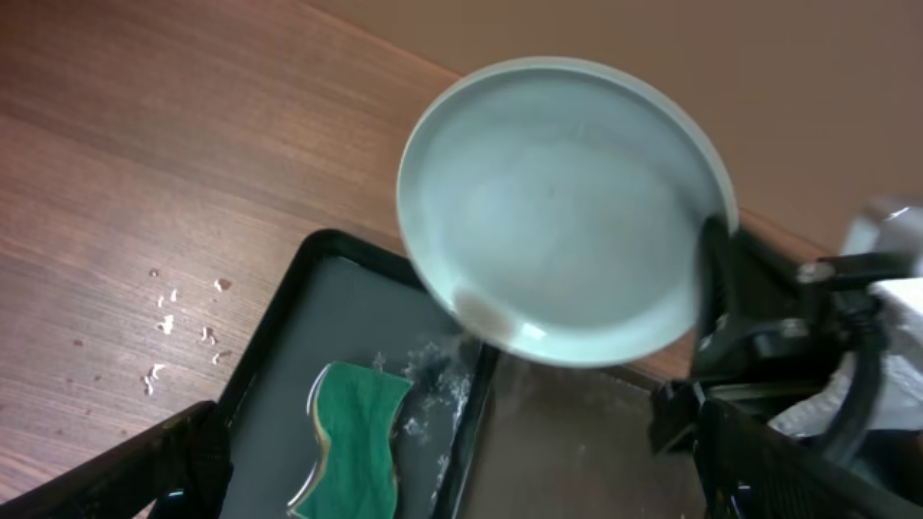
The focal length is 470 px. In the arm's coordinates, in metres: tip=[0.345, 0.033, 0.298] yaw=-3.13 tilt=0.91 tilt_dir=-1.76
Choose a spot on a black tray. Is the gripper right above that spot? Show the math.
Black tray: at (354, 310)
Going straight down, the gripper lands at: (363, 459)
Offset right in the picture ≈ -0.018 m
Offset up in the picture ≈ 0.121 m
Picture right, in the arm's axes = (cos(yaw), sin(yaw)) = (cos(-3.13), sin(-3.13)) = (-1.000, -0.012)
Picture up, in the arm's axes = (-sin(yaw), cos(yaw)) = (0.012, -1.000)
Move = offset right × picture right + offset up × picture up = -0.018 × (-1.000, -0.012) + 0.121 × (0.012, -1.000) = (0.019, -0.121) m
New position = tip + move = (0.345, 0.033) + (0.019, -0.121) = (0.364, -0.088) m
Length of the move = √(0.019² + (-0.121)²) = 0.122 m
Lined up (within 0.02 m)? 0.122 ≥ 0.02, so no
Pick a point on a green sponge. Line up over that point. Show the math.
Green sponge: at (356, 395)
Going straight down, the gripper lands at: (363, 459)
Offset right in the picture ≈ -0.008 m
Offset up in the picture ≈ 0.045 m
Picture right, in the arm's axes = (cos(yaw), sin(yaw)) = (cos(-3.13), sin(-3.13)) = (-1.000, -0.012)
Picture up, in the arm's axes = (-sin(yaw), cos(yaw)) = (0.012, -1.000)
Move = offset right × picture right + offset up × picture up = -0.008 × (-1.000, -0.012) + 0.045 × (0.012, -1.000) = (0.009, -0.045) m
New position = tip + move = (0.345, 0.033) + (0.009, -0.045) = (0.354, -0.012) m
Length of the move = √(0.009² + (-0.045)²) = 0.046 m
Lined up before moving (within 0.02 m)? 0.046 ≥ 0.02, so no
